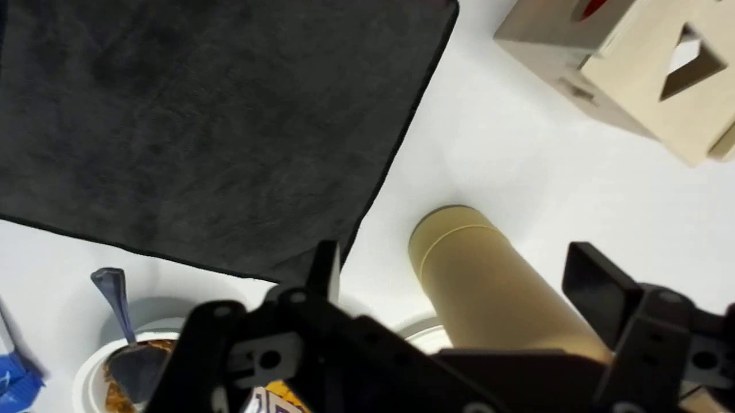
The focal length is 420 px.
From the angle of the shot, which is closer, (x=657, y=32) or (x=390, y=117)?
(x=657, y=32)

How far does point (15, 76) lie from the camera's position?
31.5 centimetres

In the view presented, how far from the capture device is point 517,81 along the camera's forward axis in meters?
0.384

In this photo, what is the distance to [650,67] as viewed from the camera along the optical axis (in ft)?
0.840

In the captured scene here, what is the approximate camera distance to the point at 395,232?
0.427 meters

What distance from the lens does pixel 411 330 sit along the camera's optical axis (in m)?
0.471

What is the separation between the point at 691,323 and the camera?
10.7 centimetres

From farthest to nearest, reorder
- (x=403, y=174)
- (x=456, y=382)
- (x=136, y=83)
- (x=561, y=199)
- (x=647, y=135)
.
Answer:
(x=561, y=199) → (x=403, y=174) → (x=136, y=83) → (x=647, y=135) → (x=456, y=382)

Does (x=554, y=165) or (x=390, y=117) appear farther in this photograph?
(x=554, y=165)

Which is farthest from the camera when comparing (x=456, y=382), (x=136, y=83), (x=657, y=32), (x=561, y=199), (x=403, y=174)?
(x=561, y=199)

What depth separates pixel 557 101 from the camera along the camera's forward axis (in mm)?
398

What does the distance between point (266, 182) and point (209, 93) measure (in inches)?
3.44

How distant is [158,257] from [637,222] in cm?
50.5

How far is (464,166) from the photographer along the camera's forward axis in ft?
1.343

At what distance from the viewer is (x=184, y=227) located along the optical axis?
0.382 metres

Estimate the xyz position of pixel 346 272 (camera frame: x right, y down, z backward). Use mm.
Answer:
(-25, 67, -437)

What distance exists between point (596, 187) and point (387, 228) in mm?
227

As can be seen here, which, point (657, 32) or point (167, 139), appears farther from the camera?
point (167, 139)

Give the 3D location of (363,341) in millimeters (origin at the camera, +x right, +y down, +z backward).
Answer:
(-2, 28, -90)

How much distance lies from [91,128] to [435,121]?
0.288 m

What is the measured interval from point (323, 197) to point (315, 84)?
0.336 feet

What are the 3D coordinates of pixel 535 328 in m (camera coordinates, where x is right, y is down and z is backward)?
(0.103, 0.075, -0.264)

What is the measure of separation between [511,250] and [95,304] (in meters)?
0.391
